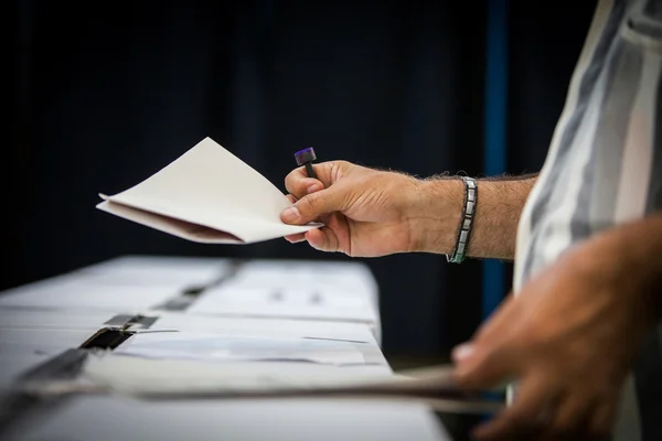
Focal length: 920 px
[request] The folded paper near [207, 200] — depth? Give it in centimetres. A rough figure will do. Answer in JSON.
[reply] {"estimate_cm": 78}
